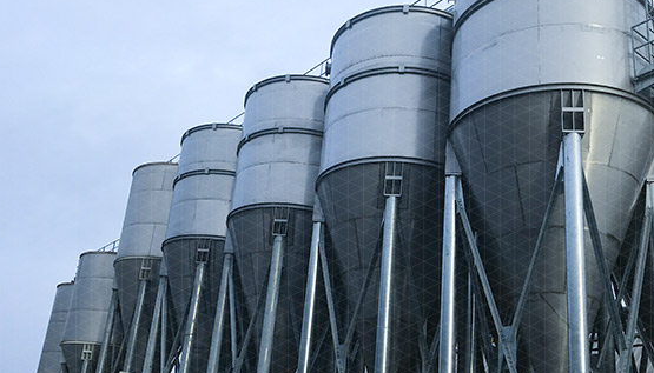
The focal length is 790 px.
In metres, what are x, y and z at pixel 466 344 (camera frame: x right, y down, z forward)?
(2.84, 3.23, 16.12)

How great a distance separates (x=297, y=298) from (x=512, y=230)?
27.0ft

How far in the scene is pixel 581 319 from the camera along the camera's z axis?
1228cm

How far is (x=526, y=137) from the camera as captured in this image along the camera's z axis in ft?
45.9

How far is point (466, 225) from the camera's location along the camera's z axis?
14950 millimetres

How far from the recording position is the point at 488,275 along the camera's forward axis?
15.1m

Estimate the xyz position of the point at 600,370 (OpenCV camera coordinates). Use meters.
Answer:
(5.53, 3.72, 16.00)

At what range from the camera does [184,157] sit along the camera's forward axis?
90.5ft

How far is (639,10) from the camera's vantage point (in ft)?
49.8

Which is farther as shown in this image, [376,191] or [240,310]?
[240,310]

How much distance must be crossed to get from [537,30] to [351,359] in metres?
9.17

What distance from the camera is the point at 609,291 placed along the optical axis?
14.0 meters

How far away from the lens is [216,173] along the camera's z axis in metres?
26.5

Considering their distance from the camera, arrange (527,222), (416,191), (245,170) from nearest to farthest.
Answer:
(527,222), (416,191), (245,170)

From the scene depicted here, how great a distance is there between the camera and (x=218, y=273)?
24592 mm

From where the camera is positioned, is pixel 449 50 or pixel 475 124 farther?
pixel 449 50

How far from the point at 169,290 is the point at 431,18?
1311 cm

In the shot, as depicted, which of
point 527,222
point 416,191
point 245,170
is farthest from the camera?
point 245,170

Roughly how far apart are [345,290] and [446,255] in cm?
404

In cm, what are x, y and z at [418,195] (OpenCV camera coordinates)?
(202, 21, 1731)

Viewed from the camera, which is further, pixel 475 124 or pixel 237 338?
pixel 237 338

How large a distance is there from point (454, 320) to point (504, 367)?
1.71 meters

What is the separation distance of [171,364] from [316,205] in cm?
941
